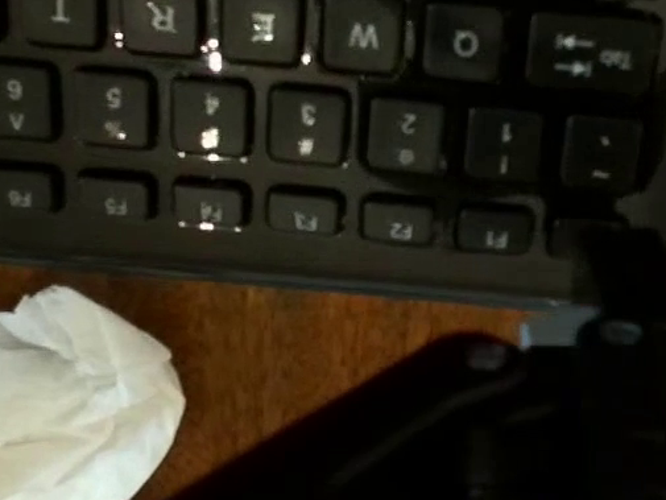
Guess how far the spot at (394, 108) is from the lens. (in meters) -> 0.182
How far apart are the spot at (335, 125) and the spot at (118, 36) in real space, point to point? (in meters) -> 0.044
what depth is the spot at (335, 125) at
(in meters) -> 0.185
